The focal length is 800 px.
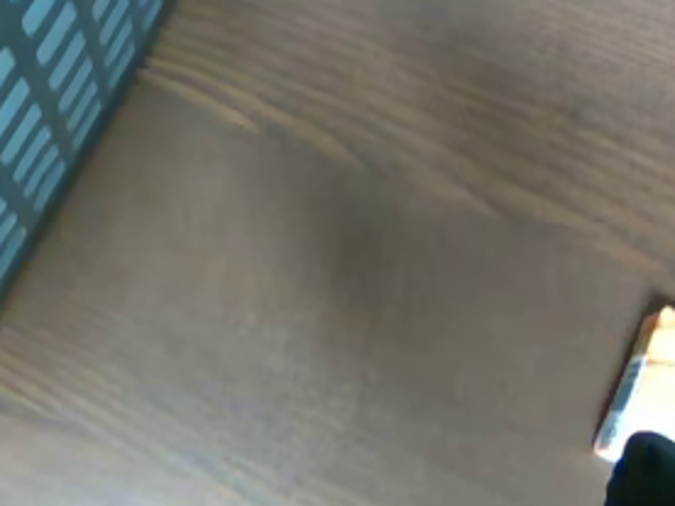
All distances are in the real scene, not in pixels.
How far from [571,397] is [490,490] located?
0.059 meters

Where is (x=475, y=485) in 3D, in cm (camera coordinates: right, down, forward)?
(6.2, 10.7, 39.1)

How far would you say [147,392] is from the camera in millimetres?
390

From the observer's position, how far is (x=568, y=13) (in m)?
0.464

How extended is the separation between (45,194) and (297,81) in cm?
15.6

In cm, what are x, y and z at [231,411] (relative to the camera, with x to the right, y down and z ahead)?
(-5.3, 7.7, 39.1)

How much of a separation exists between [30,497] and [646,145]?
363 millimetres

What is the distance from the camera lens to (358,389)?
39.8 centimetres

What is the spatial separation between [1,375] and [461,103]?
0.925 ft

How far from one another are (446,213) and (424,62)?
9.0cm

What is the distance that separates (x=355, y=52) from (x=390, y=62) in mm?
20

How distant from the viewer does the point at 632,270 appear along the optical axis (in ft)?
1.391

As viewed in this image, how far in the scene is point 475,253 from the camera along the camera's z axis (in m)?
0.422

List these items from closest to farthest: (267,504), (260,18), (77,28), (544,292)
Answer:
(77,28), (267,504), (544,292), (260,18)

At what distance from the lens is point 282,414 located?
15.46 inches

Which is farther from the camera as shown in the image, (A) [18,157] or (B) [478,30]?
(B) [478,30]

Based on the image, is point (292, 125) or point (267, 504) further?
point (292, 125)

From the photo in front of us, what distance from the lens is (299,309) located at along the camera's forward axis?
1.335 feet

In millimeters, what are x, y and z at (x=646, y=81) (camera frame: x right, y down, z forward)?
(167, -94, 455)

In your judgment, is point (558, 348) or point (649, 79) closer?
point (558, 348)

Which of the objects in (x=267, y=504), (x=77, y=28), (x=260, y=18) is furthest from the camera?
(x=260, y=18)

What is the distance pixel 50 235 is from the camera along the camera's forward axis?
407mm

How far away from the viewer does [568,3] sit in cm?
46.6
